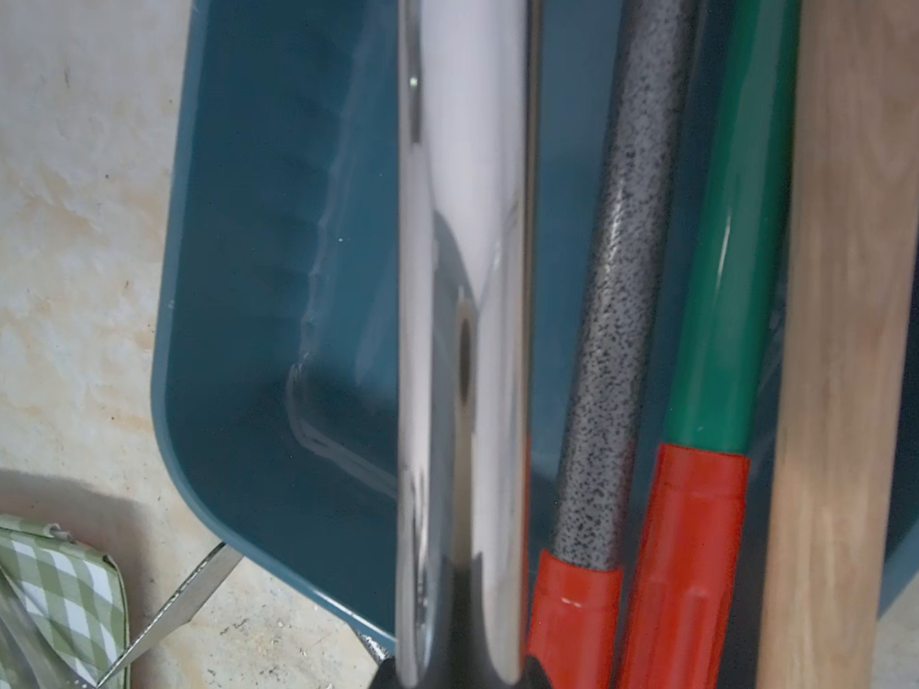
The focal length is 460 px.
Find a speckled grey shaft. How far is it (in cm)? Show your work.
Location: (661, 3)
Endpoints: (590, 259), (660, 269)
Span in pixels = sqrt((660 - 590)^2 + (269 - 259)^2) = 71 px
True span: about 2.0 cm
Depth = focal length * true span / span in pixels = 460 * 2.0 / 71 = 13.0 cm
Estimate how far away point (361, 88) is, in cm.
19.0
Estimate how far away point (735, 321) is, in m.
0.126
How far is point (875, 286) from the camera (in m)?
0.108
